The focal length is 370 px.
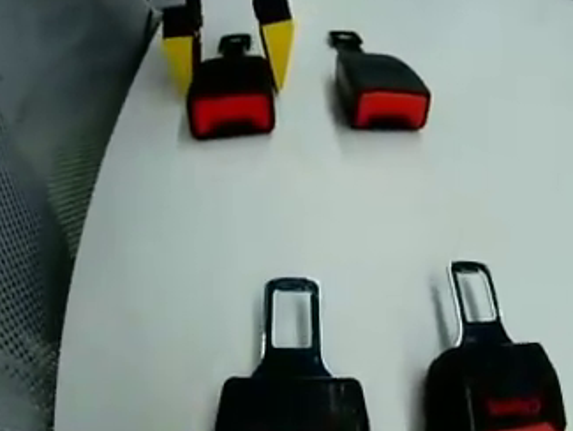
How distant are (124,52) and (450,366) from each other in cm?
38.8

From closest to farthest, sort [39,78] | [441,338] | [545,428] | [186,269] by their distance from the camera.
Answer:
[545,428], [441,338], [186,269], [39,78]

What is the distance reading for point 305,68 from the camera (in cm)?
28.6

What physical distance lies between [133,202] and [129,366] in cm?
9.3

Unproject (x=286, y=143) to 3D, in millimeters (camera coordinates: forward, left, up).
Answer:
(222, 0, 43)

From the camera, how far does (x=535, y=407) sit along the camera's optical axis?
98 millimetres

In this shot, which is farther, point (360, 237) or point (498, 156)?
point (498, 156)

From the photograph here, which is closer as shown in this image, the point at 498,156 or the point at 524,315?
the point at 524,315

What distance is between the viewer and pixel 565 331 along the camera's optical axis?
143 mm

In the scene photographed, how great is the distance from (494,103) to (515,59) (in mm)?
141

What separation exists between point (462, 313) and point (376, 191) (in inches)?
3.21

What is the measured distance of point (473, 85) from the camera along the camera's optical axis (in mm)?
282

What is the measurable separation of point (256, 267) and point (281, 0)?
0.585 feet

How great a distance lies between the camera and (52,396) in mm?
133

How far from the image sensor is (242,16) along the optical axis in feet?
1.211

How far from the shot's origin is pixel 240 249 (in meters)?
0.173

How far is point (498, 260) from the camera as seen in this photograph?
0.170 metres

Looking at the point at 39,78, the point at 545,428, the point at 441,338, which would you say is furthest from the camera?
the point at 39,78

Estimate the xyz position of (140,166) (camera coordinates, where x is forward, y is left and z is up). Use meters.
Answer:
(0.212, 0.087, 0.031)

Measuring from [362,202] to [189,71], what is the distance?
0.479ft

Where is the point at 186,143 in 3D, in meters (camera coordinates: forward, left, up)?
(0.224, 0.062, 0.045)

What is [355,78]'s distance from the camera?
0.219m

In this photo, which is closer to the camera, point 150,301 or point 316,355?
point 316,355
